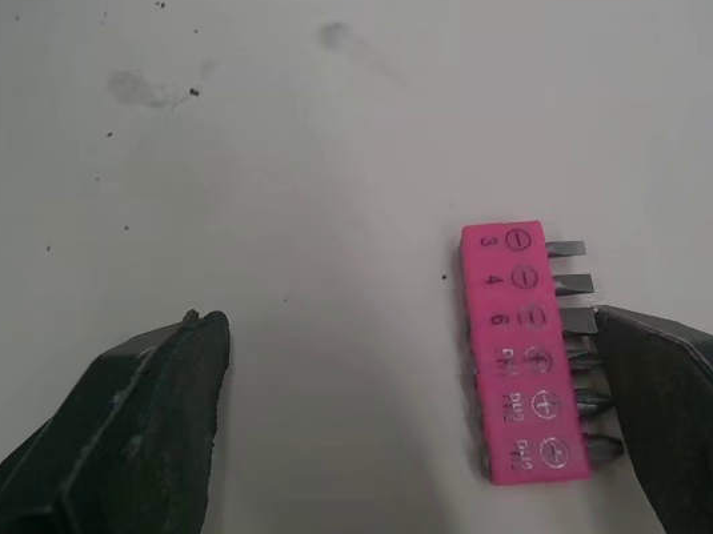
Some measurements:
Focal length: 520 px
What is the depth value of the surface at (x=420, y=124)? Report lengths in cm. roughly 11.7 centimetres
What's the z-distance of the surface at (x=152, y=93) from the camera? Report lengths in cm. roughly 12.5 centimetres
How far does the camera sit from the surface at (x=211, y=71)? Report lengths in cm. roughly 12.6 centimetres
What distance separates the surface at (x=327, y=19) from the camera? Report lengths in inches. roughly 5.1 inches
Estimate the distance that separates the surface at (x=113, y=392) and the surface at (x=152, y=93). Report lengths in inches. roughly 3.4 inches
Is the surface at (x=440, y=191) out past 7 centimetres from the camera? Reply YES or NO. YES
